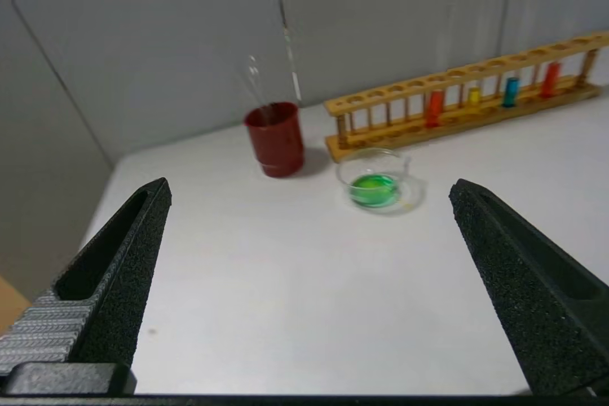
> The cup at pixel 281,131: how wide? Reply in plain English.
From the image, the width of the cup at pixel 281,131 is estimated at 7.5 cm.
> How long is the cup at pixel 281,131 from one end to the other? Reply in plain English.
The longest visible dimension of the cup at pixel 281,131 is 11.1 cm.
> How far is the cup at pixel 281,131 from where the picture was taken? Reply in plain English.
Measured from the camera, the cup at pixel 281,131 is 50.5 cm away.
